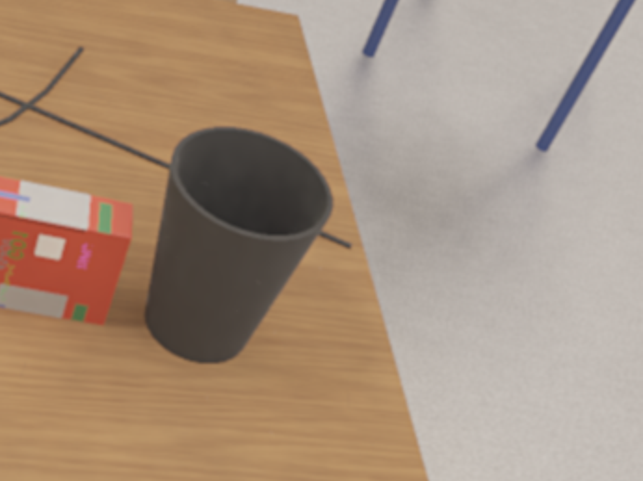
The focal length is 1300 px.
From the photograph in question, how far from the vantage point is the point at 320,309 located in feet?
2.601

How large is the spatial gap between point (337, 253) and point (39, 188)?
0.743ft

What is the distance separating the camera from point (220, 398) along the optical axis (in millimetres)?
711

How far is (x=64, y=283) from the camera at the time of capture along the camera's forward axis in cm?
69.5

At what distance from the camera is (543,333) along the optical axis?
2092 mm

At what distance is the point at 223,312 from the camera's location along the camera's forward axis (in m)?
0.691

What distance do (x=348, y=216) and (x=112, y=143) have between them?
0.164 m

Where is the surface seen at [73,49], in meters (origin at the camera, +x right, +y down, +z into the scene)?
(-0.174, -0.134, 0.905)

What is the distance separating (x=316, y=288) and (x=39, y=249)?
0.195 m

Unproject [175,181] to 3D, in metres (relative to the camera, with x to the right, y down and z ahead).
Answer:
(-0.074, -0.030, 0.657)

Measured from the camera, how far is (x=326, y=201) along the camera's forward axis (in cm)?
69.0

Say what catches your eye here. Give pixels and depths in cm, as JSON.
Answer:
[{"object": "cup", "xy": [220, 260], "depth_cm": 66.1}, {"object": "box", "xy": [43, 249], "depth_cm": 67.8}]

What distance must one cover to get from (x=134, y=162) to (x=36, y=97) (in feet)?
0.260

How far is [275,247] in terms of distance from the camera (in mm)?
655

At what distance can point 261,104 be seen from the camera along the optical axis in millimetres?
932
